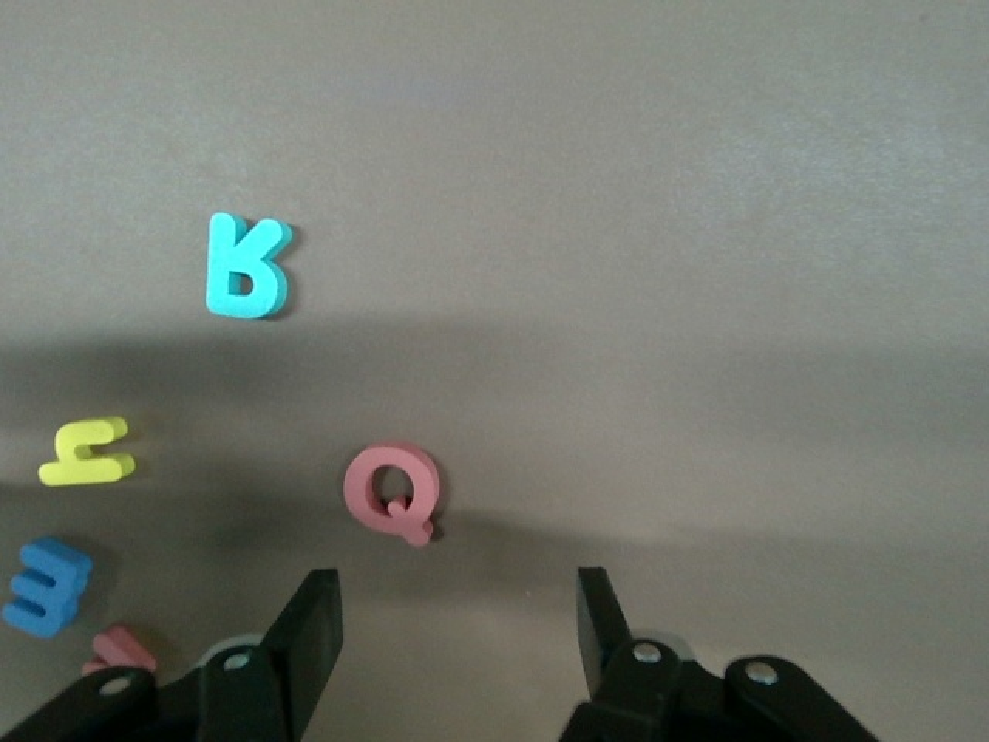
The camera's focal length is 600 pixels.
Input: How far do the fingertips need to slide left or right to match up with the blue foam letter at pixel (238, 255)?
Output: left: 7.5 cm
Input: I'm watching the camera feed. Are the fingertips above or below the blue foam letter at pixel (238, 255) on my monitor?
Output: below
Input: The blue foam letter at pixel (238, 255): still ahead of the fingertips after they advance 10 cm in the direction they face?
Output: no
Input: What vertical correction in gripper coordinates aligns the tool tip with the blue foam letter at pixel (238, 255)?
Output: up: 9.4 cm
